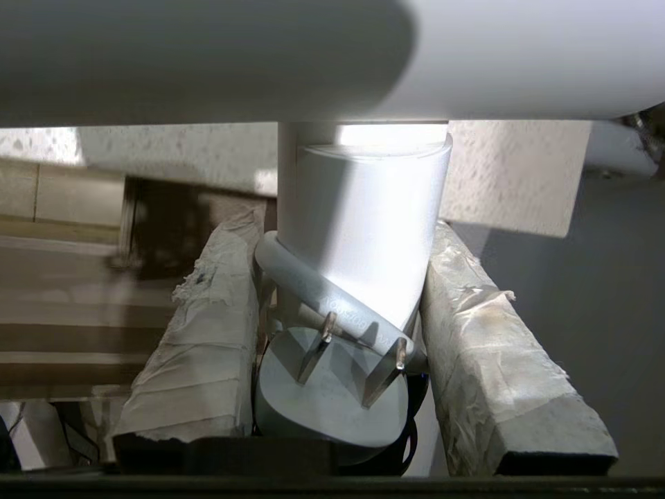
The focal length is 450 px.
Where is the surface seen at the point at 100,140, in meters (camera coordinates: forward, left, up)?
(0.240, 0.130, 0.061)

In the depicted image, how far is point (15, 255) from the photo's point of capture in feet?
2.255

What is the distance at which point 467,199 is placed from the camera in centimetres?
38.4

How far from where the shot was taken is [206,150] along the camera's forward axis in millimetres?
267

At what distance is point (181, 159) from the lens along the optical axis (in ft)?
0.861

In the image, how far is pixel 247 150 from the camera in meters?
0.278

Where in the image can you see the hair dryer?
[364, 215]

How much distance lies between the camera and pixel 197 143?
10.42 inches

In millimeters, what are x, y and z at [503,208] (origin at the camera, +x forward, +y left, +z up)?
(399, -148, 35)

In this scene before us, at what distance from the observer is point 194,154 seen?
10.43 inches

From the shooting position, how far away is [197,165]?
267mm
